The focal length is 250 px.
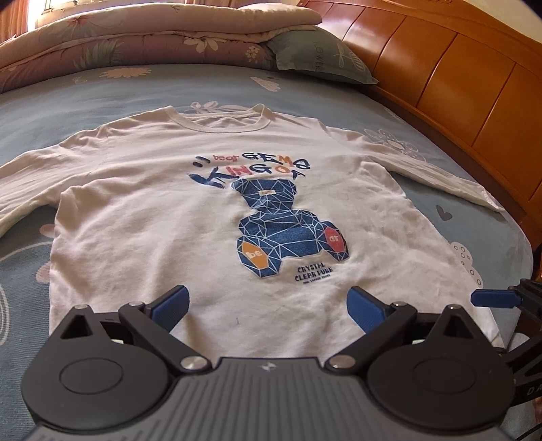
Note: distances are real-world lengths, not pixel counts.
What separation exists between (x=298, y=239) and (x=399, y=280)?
10.7 centimetres

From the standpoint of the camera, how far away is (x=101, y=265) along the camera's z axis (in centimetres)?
15.2

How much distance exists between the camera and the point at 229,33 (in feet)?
2.292

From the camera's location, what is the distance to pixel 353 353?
65 millimetres

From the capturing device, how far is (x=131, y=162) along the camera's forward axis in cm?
24.0

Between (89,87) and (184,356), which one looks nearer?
(184,356)

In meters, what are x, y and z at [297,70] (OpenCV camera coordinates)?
(0.096, -0.533, 0.723)

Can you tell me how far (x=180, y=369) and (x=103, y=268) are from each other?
0.133m

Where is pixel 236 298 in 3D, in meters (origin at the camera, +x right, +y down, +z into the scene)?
(-0.021, 0.046, 0.164)

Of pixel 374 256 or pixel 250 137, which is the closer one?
pixel 374 256

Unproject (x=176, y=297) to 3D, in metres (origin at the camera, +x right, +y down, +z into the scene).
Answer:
(-0.048, 0.036, 0.123)

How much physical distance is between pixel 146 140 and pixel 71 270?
0.202 meters

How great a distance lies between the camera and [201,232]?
19.9 cm

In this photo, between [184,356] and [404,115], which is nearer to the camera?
[184,356]

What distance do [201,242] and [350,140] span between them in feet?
1.181

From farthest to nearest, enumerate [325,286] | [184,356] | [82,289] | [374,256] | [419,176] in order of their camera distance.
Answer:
[419,176] > [374,256] > [325,286] > [82,289] > [184,356]

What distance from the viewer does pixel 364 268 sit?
0.706 feet

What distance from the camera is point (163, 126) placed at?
31.3 cm

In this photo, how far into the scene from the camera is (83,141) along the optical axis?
0.251 metres

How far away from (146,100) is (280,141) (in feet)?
0.887

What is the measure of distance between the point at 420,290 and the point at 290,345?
0.493ft

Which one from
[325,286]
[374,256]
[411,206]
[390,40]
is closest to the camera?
[325,286]

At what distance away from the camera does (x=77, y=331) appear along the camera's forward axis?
0.233ft
